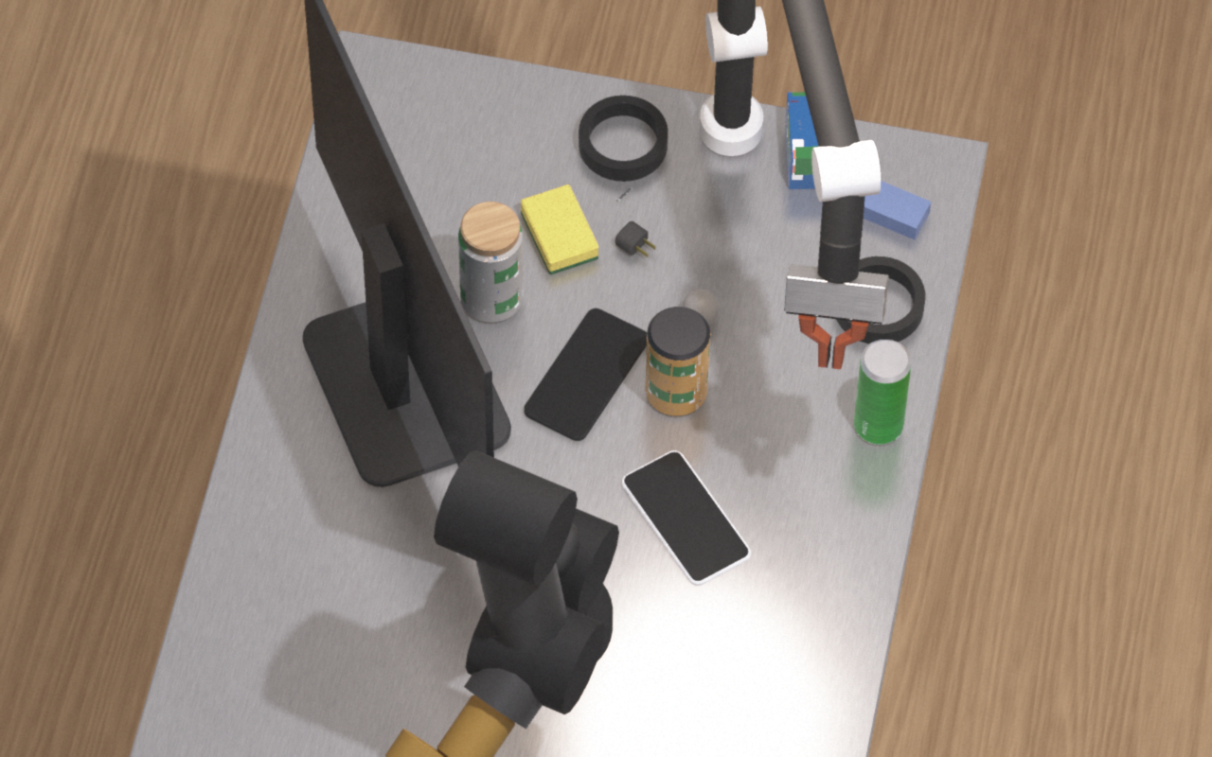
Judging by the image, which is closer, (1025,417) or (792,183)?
(792,183)

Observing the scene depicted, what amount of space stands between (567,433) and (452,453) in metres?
0.124

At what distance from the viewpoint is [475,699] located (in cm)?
452.5

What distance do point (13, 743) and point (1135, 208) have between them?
1.647 meters

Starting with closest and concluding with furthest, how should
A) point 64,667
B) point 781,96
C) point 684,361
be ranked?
point 684,361 < point 64,667 < point 781,96

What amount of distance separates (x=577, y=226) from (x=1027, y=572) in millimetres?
1123

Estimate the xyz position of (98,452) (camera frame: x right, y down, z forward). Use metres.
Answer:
(-0.653, 0.096, 5.990)

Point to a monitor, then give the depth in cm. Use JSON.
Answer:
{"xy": [411, 315], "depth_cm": 476.1}

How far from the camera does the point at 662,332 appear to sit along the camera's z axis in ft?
15.911

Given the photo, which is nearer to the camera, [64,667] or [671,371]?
[671,371]

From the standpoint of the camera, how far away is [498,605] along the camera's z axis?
14.638ft

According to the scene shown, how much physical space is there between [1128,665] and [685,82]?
1.043 meters

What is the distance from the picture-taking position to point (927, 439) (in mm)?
4927

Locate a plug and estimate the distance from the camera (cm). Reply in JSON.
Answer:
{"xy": [632, 238], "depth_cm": 502.8}

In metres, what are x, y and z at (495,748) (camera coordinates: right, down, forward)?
(-0.107, 0.360, 4.527)

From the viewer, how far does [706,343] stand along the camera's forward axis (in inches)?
190.82

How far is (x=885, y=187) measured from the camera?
5.065 meters

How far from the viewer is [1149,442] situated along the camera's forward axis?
19.722 ft

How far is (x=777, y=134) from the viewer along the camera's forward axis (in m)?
5.128
